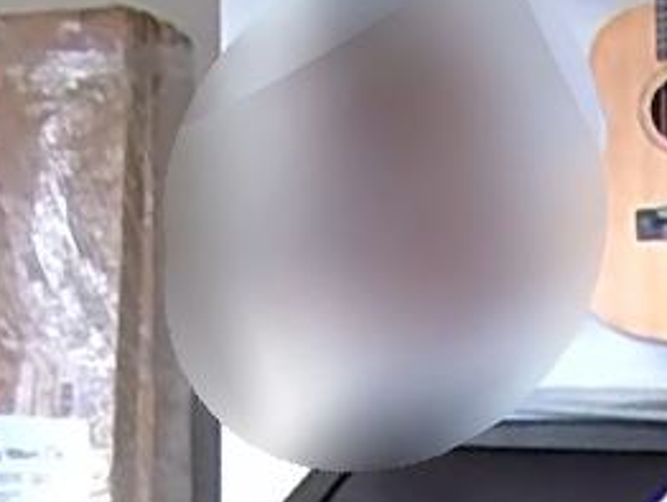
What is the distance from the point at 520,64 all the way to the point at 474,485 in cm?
52.7

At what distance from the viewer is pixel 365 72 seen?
1.25 meters

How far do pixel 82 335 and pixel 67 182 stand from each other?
0.670 feet

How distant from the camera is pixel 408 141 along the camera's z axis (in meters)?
1.35

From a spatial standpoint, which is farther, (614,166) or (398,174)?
(398,174)

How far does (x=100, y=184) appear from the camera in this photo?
1.88 metres

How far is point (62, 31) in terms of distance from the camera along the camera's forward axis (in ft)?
6.26

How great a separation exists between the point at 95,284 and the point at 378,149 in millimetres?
676

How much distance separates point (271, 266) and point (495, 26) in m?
0.31

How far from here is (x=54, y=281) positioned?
1.88m

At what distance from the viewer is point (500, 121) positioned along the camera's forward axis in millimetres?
1405

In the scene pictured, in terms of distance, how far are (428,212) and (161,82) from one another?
651mm

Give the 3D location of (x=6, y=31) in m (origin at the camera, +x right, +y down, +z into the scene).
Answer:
(-0.448, -0.300, 1.916)

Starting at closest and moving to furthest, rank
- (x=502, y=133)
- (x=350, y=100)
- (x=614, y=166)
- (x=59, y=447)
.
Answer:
1. (x=614, y=166)
2. (x=350, y=100)
3. (x=502, y=133)
4. (x=59, y=447)

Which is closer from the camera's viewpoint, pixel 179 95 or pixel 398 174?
pixel 398 174

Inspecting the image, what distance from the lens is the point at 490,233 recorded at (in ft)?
4.82

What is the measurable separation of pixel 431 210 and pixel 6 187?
773mm

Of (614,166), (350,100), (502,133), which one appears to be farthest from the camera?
(502,133)

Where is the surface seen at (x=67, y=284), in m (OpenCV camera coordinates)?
(-0.352, 0.043, 1.871)

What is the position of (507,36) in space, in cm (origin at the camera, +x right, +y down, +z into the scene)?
(16.6, -20.3, 134.1)

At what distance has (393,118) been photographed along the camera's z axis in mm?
1309

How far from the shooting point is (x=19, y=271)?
6.252ft
